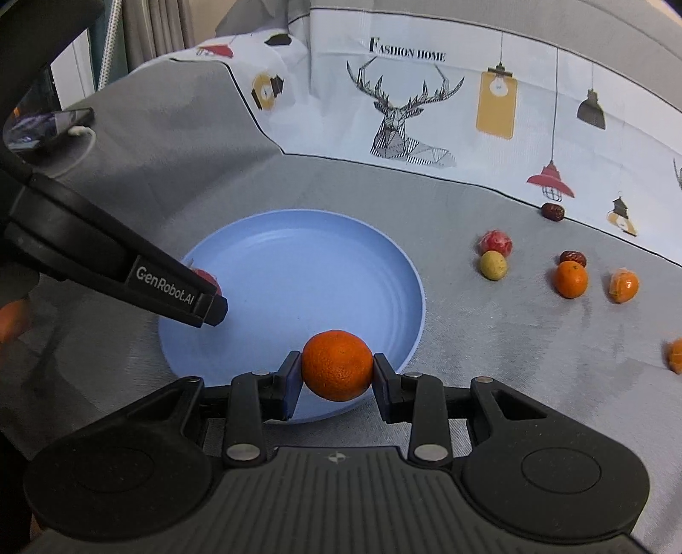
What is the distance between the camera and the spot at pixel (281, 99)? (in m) 0.432 metres
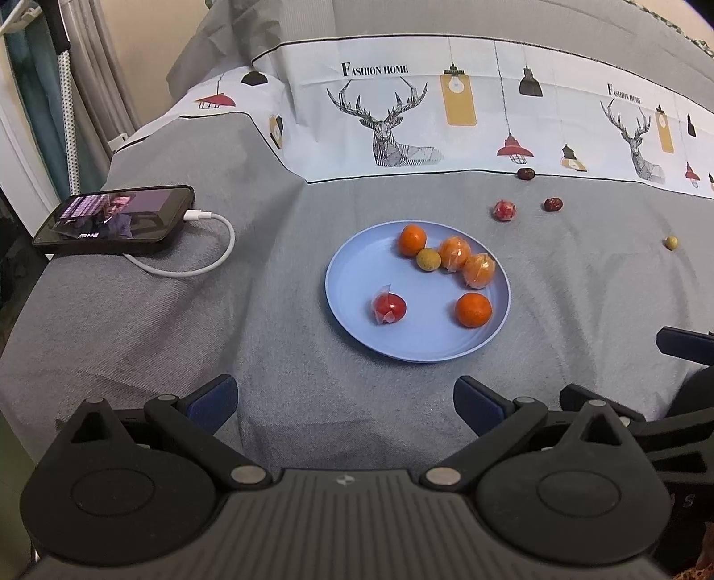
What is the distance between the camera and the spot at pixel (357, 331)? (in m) 0.326 metres
